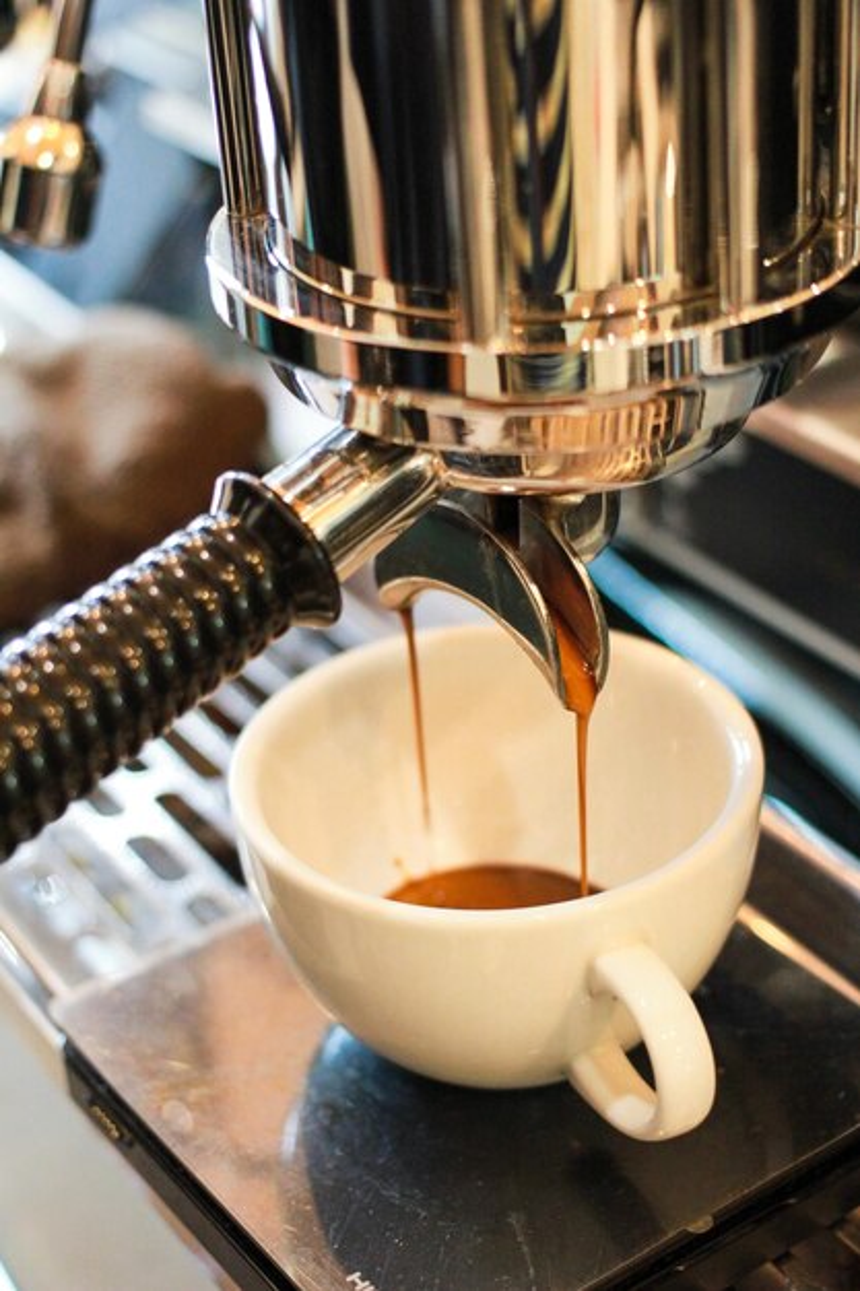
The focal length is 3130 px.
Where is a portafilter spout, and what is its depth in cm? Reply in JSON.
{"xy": [514, 574], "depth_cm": 49.7}
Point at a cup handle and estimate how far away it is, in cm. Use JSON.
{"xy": [663, 1050], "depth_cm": 50.6}
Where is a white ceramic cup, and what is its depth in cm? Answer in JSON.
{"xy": [512, 815], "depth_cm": 60.5}
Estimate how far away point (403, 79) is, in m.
0.440
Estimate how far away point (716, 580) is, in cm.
70.7
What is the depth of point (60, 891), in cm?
62.5
